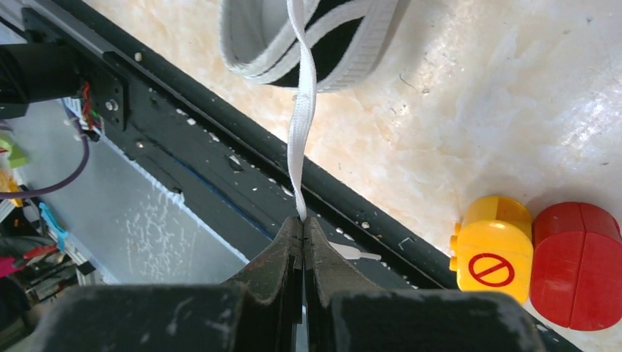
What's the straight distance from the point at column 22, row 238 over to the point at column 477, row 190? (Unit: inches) 129.7 inches
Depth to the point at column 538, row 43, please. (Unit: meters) 0.157 meters
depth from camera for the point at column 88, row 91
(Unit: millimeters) 381 millimeters
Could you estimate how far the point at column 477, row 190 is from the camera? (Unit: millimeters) 202 millimeters
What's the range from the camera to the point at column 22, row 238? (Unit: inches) 96.4 inches
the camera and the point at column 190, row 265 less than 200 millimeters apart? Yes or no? no
